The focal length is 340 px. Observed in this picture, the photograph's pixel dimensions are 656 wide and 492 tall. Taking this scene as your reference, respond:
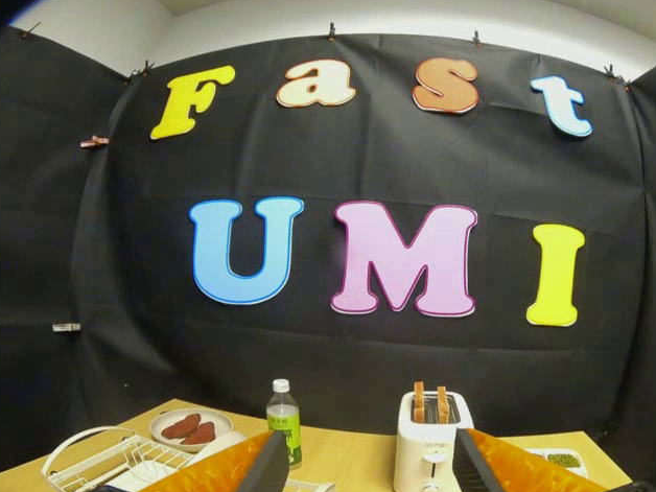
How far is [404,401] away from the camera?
21.62 inches

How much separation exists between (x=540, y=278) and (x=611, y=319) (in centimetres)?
27.6

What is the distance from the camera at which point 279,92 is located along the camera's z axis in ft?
3.100

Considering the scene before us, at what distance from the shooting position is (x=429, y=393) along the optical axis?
22.90 inches

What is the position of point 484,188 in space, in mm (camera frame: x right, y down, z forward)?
(387, -181, 799)

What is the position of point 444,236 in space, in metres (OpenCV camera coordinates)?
(0.277, -0.032, 0.792)

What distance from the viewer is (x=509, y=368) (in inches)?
27.97

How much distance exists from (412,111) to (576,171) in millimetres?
501

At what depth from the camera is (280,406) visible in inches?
20.96

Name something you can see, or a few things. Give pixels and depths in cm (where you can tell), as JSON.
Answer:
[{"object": "green bottle", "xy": [285, 422], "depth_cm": 51.8}, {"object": "white toaster", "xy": [431, 453], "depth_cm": 38.8}, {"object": "white wire rack", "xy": [102, 458]}]

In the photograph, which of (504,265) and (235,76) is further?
(235,76)

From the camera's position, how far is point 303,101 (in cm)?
92.6

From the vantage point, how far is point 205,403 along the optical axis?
33.71 inches

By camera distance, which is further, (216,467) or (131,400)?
(131,400)

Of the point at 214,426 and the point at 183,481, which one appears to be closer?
the point at 183,481

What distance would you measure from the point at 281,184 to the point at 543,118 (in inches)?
30.96

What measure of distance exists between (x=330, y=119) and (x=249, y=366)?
0.788 metres

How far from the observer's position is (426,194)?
0.819 metres
